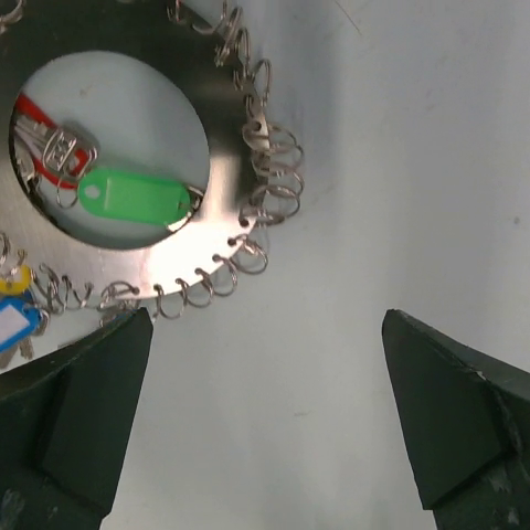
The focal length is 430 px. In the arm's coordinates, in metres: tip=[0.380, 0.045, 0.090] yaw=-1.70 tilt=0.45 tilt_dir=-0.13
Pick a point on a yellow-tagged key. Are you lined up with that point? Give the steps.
Yellow-tagged key: at (13, 286)
Where the gripper would land: (268, 237)
Offset right in the image ~ -0.134 m
Offset up in the image ~ -0.025 m
Image right, in the arm's axes = (cos(yaw), sin(yaw)) = (cos(-1.70), sin(-1.70)) = (-0.129, -0.992)
Image up, in the arm's axes = (-sin(yaw), cos(yaw)) = (0.992, -0.129)
Move = offset right * image right + offset up * image up = -0.134 * (-0.129, -0.992) + (-0.025) * (0.992, -0.129) = (-0.008, 0.136) m
New position = tip + move = (0.380, 0.045) + (-0.008, 0.136) = (0.372, 0.181) m
Length of the move = sqrt((-0.008)**2 + 0.136**2) = 0.136 m
Lined up (within 0.02 m)? 0.136 >= 0.02, so no
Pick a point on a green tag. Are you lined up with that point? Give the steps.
Green tag: at (112, 193)
Where the gripper would land: (268, 237)
Offset right in the image ~ -0.070 m
Offset up in the image ~ 0.027 m
Image right, in the arm's axes = (cos(yaw), sin(yaw)) = (cos(-1.70), sin(-1.70)) = (-0.129, -0.992)
Image up, in the arm's axes = (-sin(yaw), cos(yaw)) = (0.992, -0.129)
Move = offset right * image right + offset up * image up = -0.070 * (-0.129, -0.992) + 0.027 * (0.992, -0.129) = (0.036, 0.066) m
New position = tip + move = (0.380, 0.045) + (0.036, 0.066) = (0.416, 0.111) m
Length of the move = sqrt(0.036**2 + 0.066**2) = 0.075 m
Lined up (within 0.02 m)? 0.075 >= 0.02, so no
